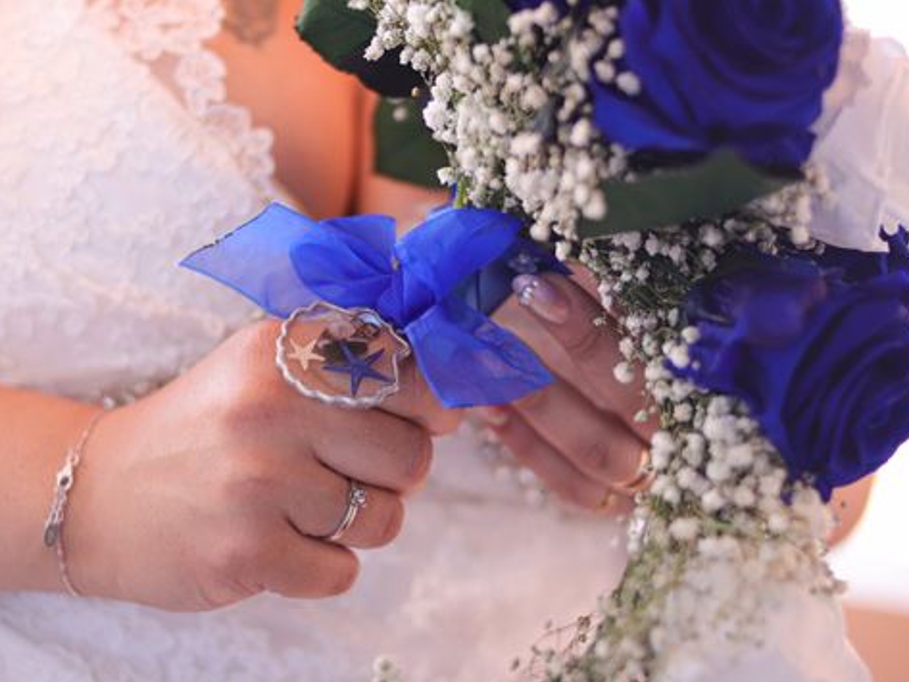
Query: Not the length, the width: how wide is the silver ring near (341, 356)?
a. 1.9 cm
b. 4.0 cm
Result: b.
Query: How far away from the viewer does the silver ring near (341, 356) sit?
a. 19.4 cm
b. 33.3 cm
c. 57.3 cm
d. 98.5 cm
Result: c.
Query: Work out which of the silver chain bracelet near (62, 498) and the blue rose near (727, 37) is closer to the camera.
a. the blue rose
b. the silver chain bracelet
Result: a.
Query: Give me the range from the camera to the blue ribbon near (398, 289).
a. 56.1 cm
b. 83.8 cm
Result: a.
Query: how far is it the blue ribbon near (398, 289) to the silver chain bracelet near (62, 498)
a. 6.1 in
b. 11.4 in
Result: a.
